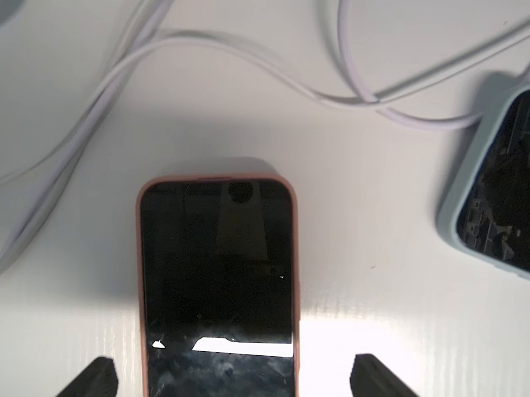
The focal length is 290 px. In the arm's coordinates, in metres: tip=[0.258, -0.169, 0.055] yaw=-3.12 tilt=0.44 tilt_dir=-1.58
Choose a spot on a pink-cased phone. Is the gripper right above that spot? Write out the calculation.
Pink-cased phone: at (217, 279)
Going straight down, the gripper lands at: (234, 311)
Offset right in the image ≈ -0.008 m
Offset up in the image ≈ 0.013 m
Image right, in the arm's axes = (cos(yaw), sin(yaw)) = (cos(-3.12), sin(-3.12)) = (-1.000, -0.022)
Image up, in the arm's axes = (-sin(yaw), cos(yaw)) = (0.022, -1.000)
Move = offset right × image right + offset up × image up = -0.008 × (-1.000, -0.022) + 0.013 × (0.022, -1.000) = (0.008, -0.013) m
Target = tip + move = (0.258, -0.169) + (0.008, -0.013) = (0.266, -0.182) m
Distance to move = √(0.008² + (-0.013)²) = 0.015 m
Lined up (within 0.02 m)? 0.015 < 0.02, so yes
